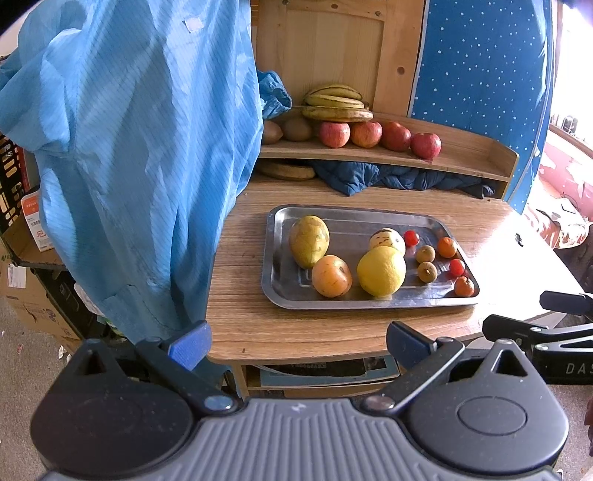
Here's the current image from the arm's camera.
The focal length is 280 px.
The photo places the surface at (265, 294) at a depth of 29.4 cm.
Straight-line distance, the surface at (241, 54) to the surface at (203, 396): 51.3 cm.
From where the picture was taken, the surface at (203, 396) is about 6.2 cm away.
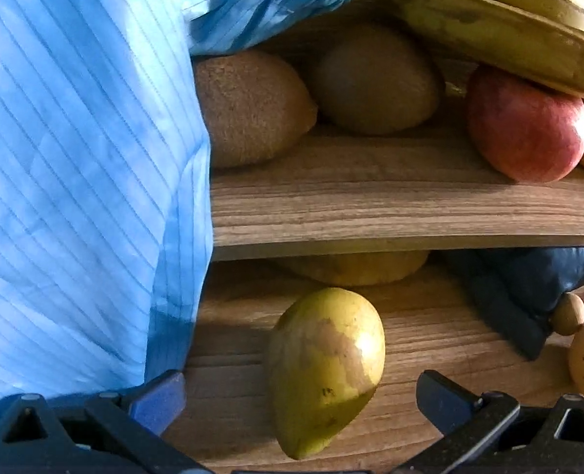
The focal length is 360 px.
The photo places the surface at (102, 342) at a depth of 10.6 cm.
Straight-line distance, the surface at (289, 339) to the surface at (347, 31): 13.8 cm.
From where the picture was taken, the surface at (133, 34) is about 8.5 cm away.
